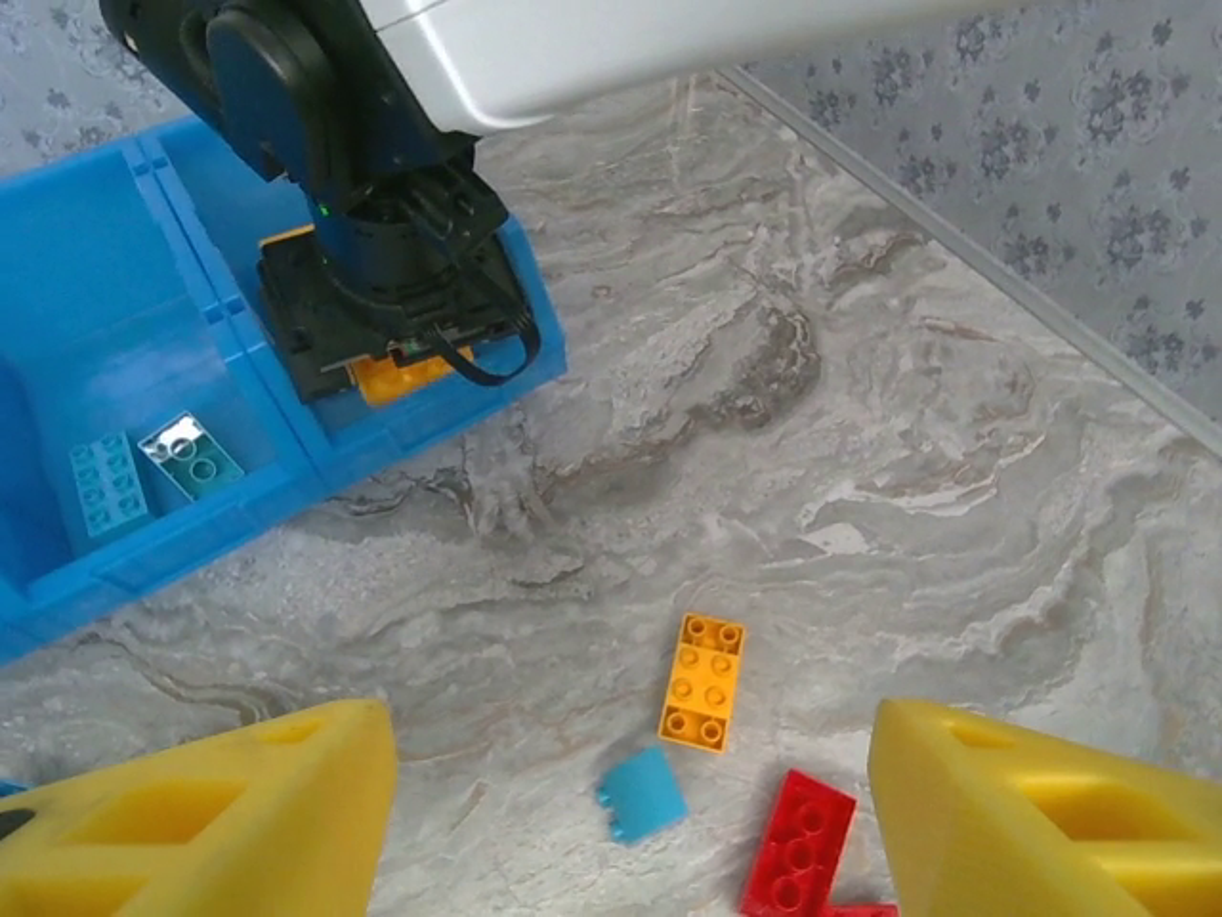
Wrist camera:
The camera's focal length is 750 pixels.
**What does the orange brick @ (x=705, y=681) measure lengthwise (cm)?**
I'd guess 6.2cm.

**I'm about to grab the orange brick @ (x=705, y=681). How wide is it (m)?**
Approximately 0.032m.

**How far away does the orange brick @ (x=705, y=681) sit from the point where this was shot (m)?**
0.361m from the camera.

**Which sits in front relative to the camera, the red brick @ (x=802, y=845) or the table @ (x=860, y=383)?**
It looks like the red brick is nearer.

